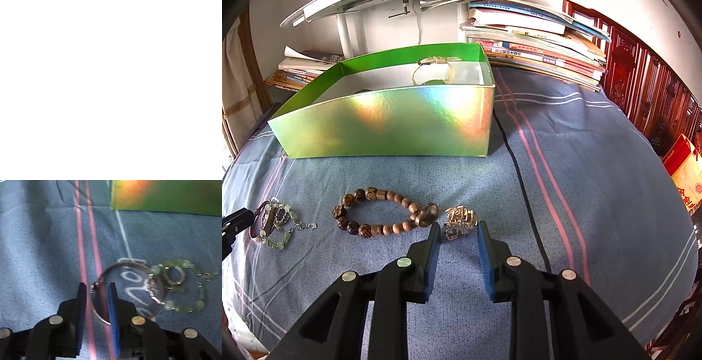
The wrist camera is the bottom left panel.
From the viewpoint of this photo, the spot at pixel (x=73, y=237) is 17.1 centimetres away.
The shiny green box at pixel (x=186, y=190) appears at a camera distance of 16.6 centimetres.
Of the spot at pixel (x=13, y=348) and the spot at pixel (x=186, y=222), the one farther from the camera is the spot at pixel (x=186, y=222).
